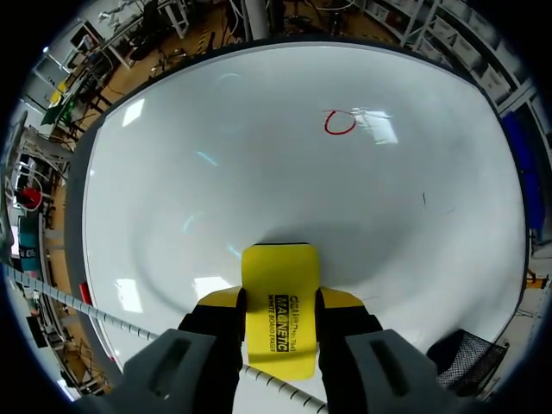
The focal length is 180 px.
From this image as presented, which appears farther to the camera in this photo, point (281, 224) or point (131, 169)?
point (131, 169)

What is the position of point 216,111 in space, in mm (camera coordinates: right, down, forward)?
(-65, -102, 158)

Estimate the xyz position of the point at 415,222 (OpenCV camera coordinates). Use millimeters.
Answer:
(121, 10, 130)

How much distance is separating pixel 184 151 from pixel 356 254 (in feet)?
0.59

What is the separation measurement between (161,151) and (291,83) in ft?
0.51

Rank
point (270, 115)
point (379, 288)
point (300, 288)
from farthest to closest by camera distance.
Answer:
point (270, 115), point (379, 288), point (300, 288)

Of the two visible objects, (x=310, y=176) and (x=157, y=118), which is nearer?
(x=310, y=176)

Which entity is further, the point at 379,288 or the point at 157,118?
the point at 157,118

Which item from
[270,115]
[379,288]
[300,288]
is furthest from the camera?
[270,115]

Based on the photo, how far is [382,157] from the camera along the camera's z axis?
140 mm

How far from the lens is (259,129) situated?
0.496ft

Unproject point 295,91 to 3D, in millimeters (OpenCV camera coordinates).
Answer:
(15, -121, 156)

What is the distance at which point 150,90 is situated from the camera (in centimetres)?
17.9

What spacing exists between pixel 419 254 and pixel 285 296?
12.6 centimetres

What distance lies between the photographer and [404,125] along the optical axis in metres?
0.14

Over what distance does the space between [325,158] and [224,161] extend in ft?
0.28

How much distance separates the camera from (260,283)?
0.10m

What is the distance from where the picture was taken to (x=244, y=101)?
0.16 meters

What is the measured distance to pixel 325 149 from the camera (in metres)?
0.14

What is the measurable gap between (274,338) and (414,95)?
293mm

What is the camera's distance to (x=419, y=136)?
141 millimetres

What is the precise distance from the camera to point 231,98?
0.524 ft

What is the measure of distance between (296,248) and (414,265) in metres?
0.12
